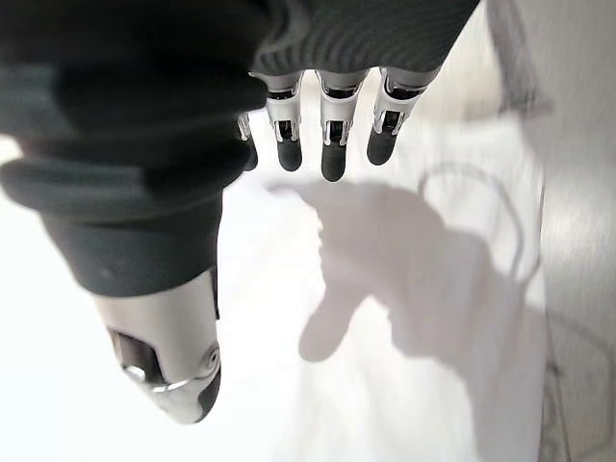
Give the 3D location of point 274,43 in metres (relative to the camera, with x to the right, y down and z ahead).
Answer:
(-0.004, -0.044, 0.067)

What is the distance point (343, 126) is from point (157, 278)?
13.4cm

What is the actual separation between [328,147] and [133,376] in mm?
146

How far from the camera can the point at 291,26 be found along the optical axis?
0.064m

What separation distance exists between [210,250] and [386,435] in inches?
7.65

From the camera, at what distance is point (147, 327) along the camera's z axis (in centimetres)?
6.5

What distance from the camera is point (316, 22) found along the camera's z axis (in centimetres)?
6.6

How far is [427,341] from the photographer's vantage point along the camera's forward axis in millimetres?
212

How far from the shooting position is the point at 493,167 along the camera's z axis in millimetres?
270

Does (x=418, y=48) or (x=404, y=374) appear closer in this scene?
(x=418, y=48)

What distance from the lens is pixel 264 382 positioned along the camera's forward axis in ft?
0.705

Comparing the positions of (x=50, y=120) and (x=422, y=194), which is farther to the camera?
(x=422, y=194)

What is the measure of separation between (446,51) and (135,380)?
11.9 centimetres

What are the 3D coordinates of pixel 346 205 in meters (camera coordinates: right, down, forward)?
(0.046, -0.035, 0.262)

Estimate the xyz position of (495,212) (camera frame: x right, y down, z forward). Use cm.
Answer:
(16.4, -2.7, 24.9)

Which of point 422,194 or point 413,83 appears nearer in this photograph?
point 413,83

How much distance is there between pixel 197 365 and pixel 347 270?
0.175 m

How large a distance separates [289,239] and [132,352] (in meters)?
0.190

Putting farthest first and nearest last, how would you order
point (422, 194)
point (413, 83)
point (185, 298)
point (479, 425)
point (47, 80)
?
point (422, 194) → point (479, 425) → point (413, 83) → point (185, 298) → point (47, 80)

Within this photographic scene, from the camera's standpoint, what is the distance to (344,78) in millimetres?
127

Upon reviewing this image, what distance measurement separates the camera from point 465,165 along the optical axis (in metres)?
0.275

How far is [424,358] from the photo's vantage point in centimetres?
20.8

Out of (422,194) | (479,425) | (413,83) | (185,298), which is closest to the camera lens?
(185,298)
